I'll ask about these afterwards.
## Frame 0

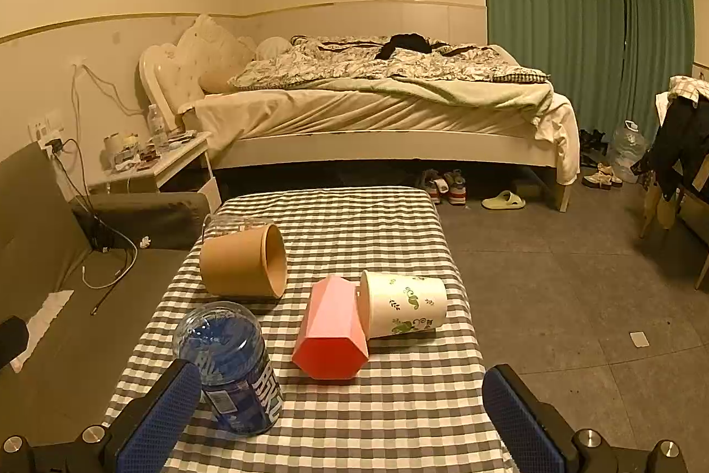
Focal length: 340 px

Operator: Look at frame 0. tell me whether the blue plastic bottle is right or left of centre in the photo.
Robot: Left
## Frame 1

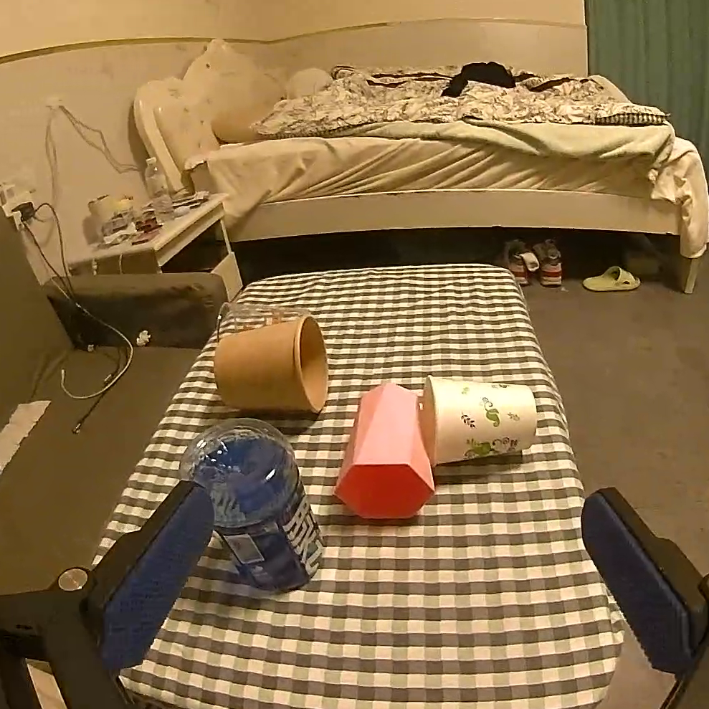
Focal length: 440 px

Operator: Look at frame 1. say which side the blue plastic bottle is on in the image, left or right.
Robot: Left
